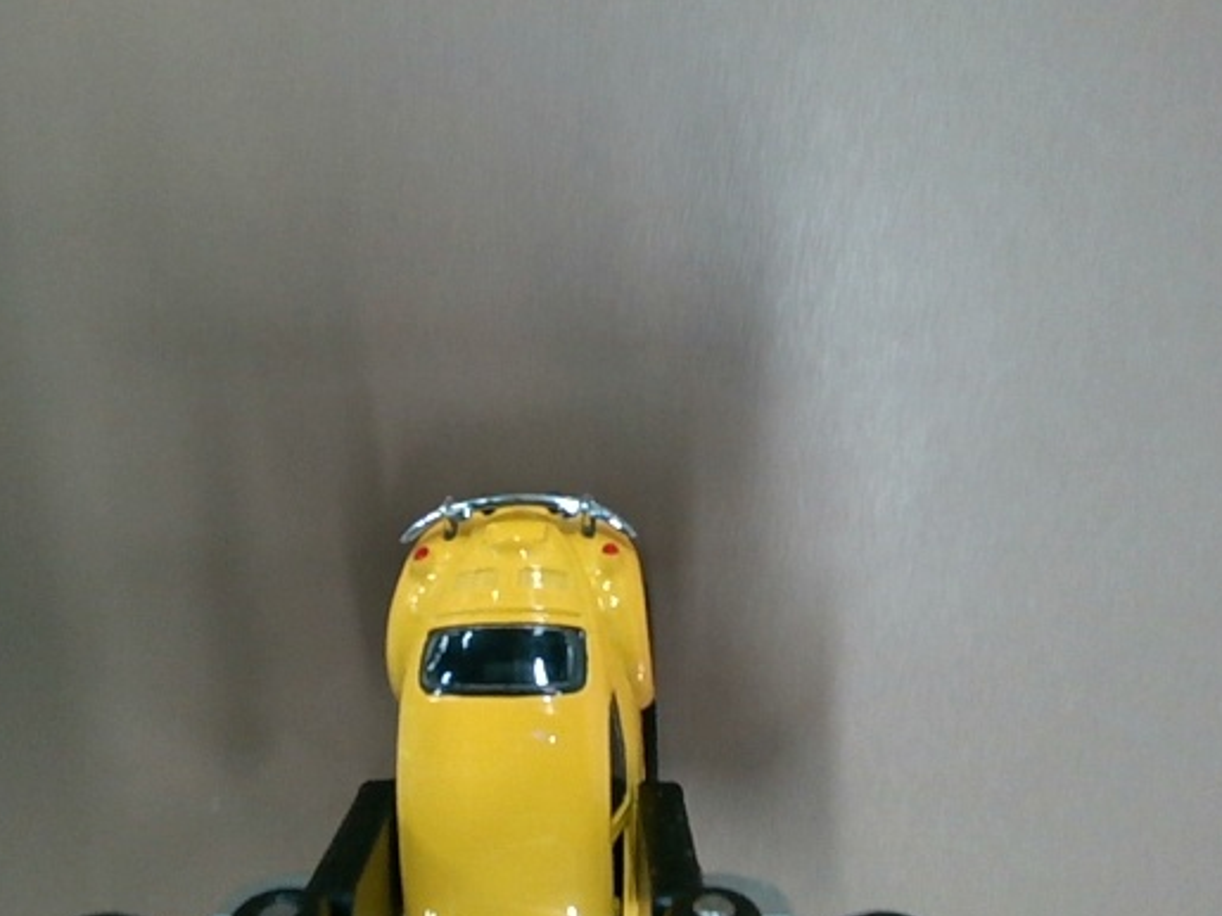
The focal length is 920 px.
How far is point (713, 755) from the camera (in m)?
0.172
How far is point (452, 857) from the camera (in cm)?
13.9
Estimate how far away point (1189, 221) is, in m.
0.152
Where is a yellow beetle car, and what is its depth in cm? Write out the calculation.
Pixel: (518, 665)
Edges: (397, 768), (644, 768)
Size in pixels = 644 - 397 = 247 px
Actual size: about 4.0 cm
Depth = focal length * actual size / size in pixels = 920 * 4.0 / 247 = 14.9 cm
